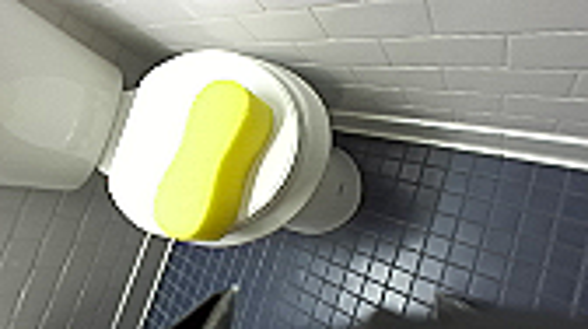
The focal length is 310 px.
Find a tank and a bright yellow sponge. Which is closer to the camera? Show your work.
Tank: pixel (54, 113), depth ≈ 66.6 cm
Bright yellow sponge: pixel (211, 159), depth ≈ 41.2 cm
Compare the depths: 41.2 < 66.6
Closer to the camera: bright yellow sponge
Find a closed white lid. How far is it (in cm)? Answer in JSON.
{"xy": [152, 120], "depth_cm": 64.1}
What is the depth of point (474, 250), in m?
0.660
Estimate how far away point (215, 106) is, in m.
0.431
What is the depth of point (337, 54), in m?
0.528
